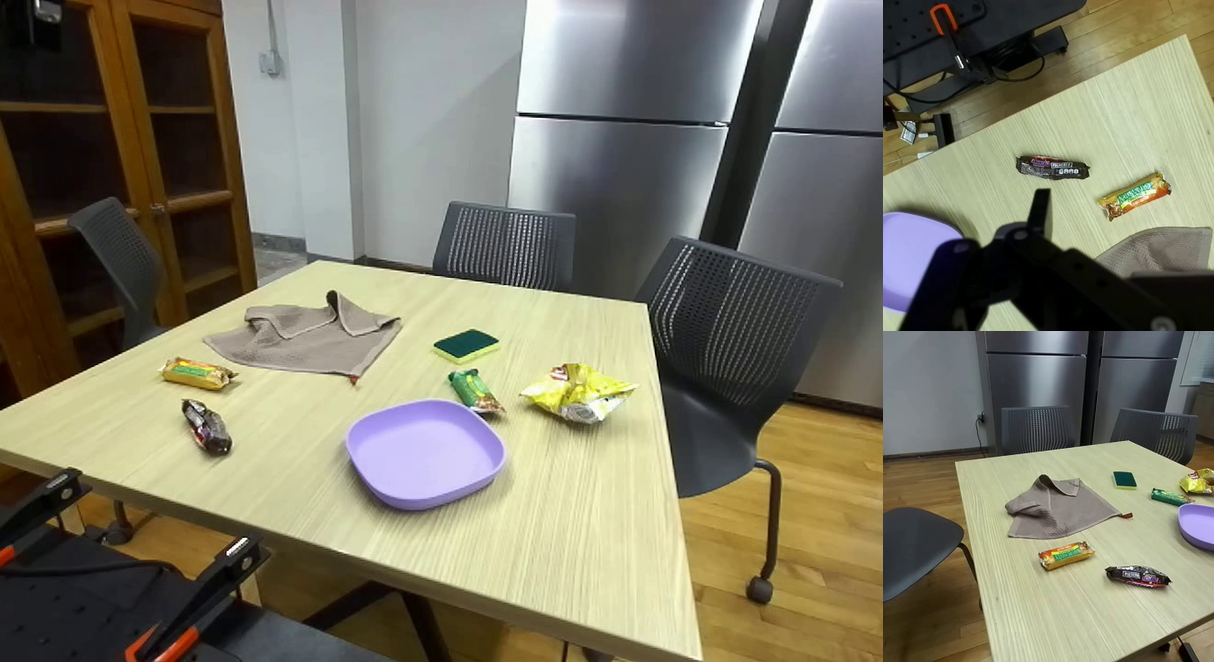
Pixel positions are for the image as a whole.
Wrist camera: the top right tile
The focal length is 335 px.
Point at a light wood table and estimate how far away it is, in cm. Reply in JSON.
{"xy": [1131, 106], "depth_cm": 59.1}
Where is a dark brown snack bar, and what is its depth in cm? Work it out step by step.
Pixel: (1053, 167)
Endpoints: (1016, 162), (1089, 174)
Apparent size = sqrt((1089 - 1016)^2 + (174 - 162)^2) = 74 px
True size ≈ 12.8 cm
Depth = focal length * true size / apparent size = 335 * 12.8 / 74 = 57.9 cm
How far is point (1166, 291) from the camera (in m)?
0.089
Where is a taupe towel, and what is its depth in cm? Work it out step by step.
Pixel: (1177, 247)
Endpoints: (1101, 253), (1210, 249)
Apparent size = sqrt((1210 - 1101)^2 + (253 - 249)^2) = 109 px
True size ≈ 20.8 cm
Depth = focal length * true size / apparent size = 335 * 20.8 / 109 = 63.9 cm
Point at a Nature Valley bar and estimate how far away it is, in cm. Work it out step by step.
Pixel: (1136, 197)
Endpoints: (1104, 209), (1166, 181)
Apparent size = sqrt((1166 - 1104)^2 + (209 - 181)^2) = 68 px
True size ≈ 12.1 cm
Depth = focal length * true size / apparent size = 335 * 12.1 / 68 = 59.6 cm
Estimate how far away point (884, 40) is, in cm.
49.3
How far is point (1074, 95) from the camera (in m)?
0.584
